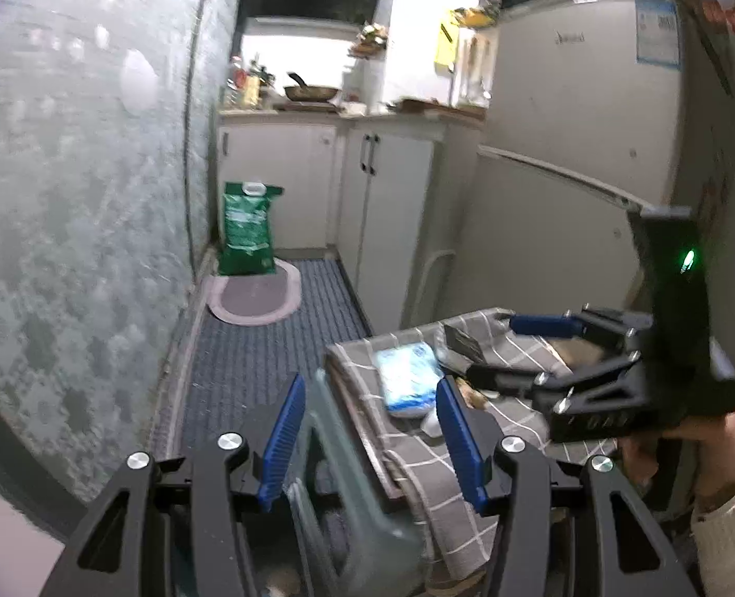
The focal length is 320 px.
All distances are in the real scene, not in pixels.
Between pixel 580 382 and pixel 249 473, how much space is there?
141mm

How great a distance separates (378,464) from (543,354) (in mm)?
267

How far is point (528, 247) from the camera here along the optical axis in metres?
0.445

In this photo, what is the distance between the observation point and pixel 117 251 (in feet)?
1.461

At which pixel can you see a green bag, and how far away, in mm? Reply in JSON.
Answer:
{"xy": [247, 231], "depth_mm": 1320}

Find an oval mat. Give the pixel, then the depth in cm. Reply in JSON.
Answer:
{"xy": [257, 294], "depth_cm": 126.6}

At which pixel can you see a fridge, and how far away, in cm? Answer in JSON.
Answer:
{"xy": [579, 164], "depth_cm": 32.9}

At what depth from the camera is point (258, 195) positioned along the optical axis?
133.1 cm

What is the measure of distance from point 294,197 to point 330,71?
861 millimetres

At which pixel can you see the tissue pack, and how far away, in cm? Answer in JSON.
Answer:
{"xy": [408, 382], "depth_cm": 28.5}

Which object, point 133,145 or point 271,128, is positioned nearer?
point 133,145

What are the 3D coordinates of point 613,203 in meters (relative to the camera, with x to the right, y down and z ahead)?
(0.296, -0.115, 0.288)

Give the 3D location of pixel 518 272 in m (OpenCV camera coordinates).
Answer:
(0.243, -0.042, 0.473)

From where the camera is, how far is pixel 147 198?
56.6cm

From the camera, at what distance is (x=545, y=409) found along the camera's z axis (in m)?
0.123

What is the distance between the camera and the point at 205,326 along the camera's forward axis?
1039 millimetres

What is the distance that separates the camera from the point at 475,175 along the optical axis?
0.576 meters

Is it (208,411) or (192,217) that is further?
(192,217)

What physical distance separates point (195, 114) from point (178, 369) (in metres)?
0.913

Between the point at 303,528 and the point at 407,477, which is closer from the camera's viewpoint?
the point at 407,477

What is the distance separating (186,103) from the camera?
0.709 meters
